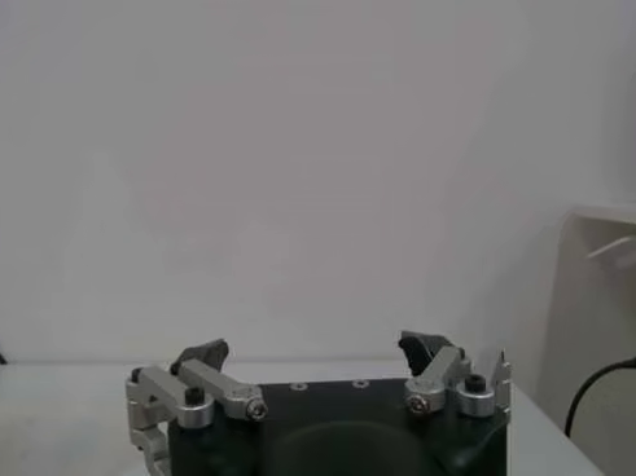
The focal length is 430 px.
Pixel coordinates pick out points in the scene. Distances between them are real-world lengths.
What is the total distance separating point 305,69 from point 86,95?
0.298 metres

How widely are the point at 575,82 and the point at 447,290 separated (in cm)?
32.1

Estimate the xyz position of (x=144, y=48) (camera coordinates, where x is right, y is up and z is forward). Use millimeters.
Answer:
(-231, 251, 554)

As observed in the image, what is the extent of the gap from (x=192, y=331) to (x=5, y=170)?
0.348m

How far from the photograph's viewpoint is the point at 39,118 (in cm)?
56.3

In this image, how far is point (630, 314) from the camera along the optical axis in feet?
1.798

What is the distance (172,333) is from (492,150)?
0.520 meters

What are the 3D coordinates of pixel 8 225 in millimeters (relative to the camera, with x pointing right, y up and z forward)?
(-445, 18, 583)

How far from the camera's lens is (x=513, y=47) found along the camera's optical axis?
22.41 inches

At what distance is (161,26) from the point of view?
0.550m

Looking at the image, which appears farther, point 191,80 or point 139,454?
point 191,80

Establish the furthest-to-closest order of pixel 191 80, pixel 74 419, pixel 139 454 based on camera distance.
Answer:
pixel 191 80
pixel 74 419
pixel 139 454

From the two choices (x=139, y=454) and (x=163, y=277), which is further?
(x=163, y=277)

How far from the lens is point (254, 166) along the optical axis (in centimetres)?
58.3

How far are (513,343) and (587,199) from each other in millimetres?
224

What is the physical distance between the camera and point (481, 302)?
0.622 m

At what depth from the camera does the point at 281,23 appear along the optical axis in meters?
0.554

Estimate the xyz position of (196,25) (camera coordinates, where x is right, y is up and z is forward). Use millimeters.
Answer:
(-160, 278, 551)

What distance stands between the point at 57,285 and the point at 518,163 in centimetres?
67.1

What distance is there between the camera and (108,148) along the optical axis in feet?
1.880

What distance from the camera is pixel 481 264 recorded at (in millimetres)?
614

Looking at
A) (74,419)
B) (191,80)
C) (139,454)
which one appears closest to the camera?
(139,454)
